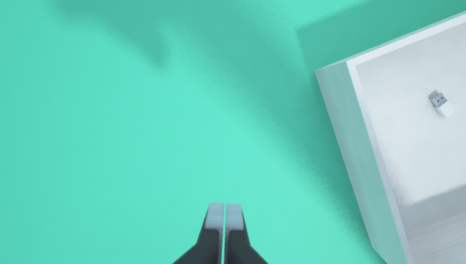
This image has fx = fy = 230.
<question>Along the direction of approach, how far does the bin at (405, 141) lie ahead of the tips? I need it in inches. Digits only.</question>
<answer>7.0</answer>
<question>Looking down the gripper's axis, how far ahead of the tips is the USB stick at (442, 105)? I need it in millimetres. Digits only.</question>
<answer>170</answer>
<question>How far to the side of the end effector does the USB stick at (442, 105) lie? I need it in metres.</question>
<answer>right: 0.254</answer>
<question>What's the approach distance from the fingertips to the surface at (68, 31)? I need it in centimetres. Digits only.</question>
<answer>18.1</answer>
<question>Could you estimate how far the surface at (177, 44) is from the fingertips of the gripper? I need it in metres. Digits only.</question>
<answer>0.225</answer>
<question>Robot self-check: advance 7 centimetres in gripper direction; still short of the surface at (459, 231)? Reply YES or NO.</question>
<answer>YES</answer>
